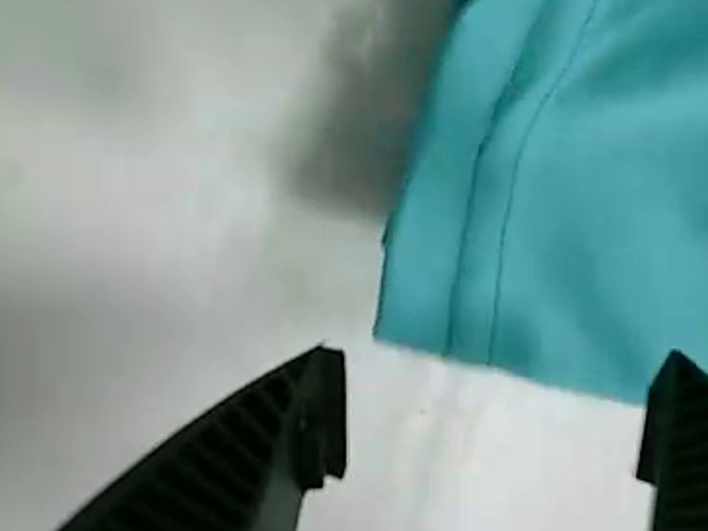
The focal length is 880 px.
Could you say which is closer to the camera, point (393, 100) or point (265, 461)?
point (265, 461)

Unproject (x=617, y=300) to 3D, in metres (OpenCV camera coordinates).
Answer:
(0.044, 0.006, 0.144)

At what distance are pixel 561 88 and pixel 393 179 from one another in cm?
3.3

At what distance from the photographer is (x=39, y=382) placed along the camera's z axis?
0.572 feet

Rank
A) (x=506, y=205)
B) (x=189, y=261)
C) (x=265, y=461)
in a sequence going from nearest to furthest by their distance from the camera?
(x=265, y=461) → (x=506, y=205) → (x=189, y=261)

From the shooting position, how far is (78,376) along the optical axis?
0.174 meters

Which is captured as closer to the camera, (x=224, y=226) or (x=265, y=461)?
(x=265, y=461)

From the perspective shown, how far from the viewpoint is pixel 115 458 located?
18.6cm

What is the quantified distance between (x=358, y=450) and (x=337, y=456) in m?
0.059

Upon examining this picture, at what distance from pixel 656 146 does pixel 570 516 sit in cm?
9.6

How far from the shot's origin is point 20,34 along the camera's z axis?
0.138 metres

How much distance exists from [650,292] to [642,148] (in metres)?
0.024

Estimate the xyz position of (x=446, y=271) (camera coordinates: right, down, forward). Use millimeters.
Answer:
(14, 1, 133)

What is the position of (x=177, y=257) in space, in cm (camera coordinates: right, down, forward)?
(-3.2, -0.1, 16.0)

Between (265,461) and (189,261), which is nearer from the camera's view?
(265,461)

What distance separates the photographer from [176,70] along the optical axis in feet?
0.463

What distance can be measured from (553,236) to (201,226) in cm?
6.1

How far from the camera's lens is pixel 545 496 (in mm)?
196

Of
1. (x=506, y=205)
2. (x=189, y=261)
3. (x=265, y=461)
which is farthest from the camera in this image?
(x=189, y=261)

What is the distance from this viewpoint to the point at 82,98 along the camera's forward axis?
0.143 m

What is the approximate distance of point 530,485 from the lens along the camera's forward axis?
0.636ft

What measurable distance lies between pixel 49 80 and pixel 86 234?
0.093ft

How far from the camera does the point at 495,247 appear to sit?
13.5 cm
